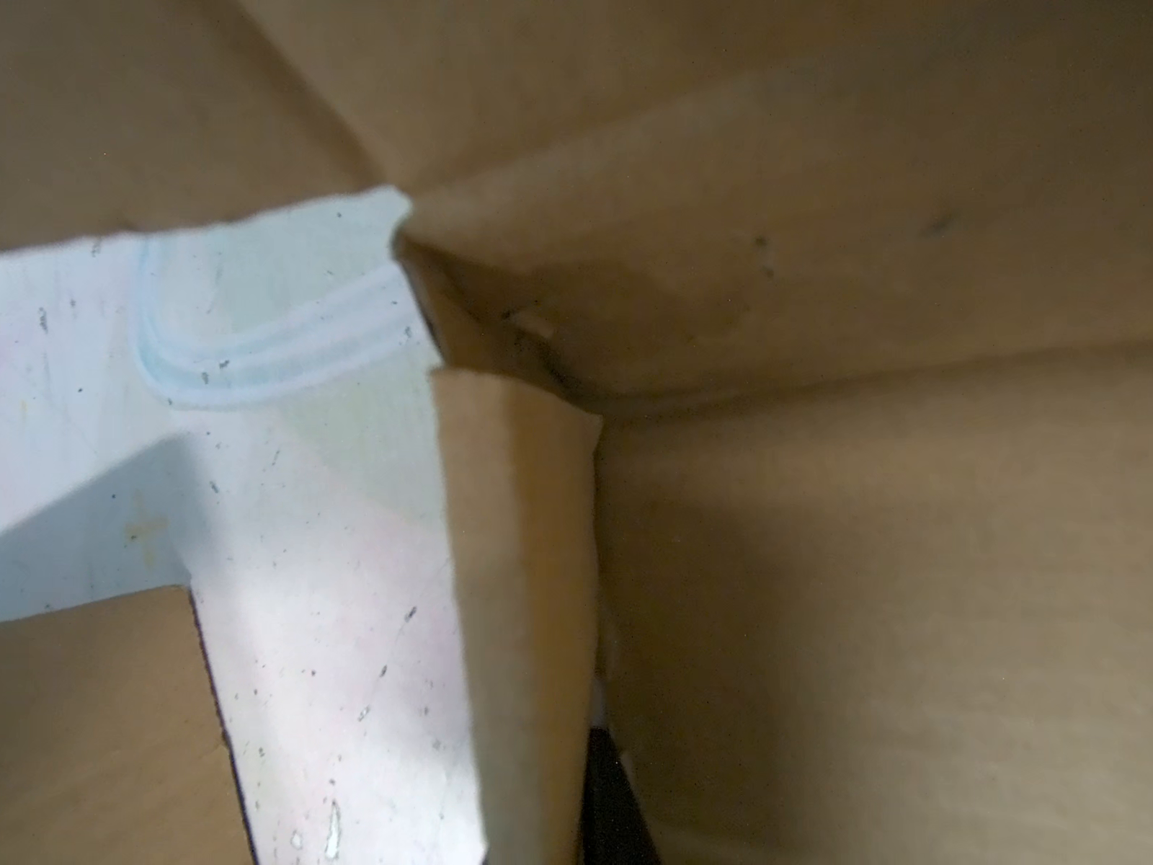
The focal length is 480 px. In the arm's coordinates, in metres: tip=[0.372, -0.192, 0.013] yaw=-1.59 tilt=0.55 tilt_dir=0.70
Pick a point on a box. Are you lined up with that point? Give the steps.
Box: pixel (61, 755)
Where the gripper would land: (573, 732)
Error right in the image ≈ -0.116 m
Error up in the image ≈ -0.012 m
Image right, in the arm's axes = (cos(yaw), sin(yaw)) = (cos(-1.59), sin(-1.59)) = (-0.019, -1.000)
Image up, in the arm's axes = (-sin(yaw), cos(yaw)) = (1.000, -0.019)
Move = error right × image right + error up × image up = -0.116 × (-0.019, -1.000) + (-0.012) × (1.000, -0.019) = (-0.010, 0.116) m
New position = tip + move = (0.372, -0.192) + (-0.010, 0.116) = (0.362, -0.076) m
Length of the move = √((-0.010)² + 0.116²) = 0.116 m
Lined up (within 0.02 m)? 0.116 ≥ 0.02, so no
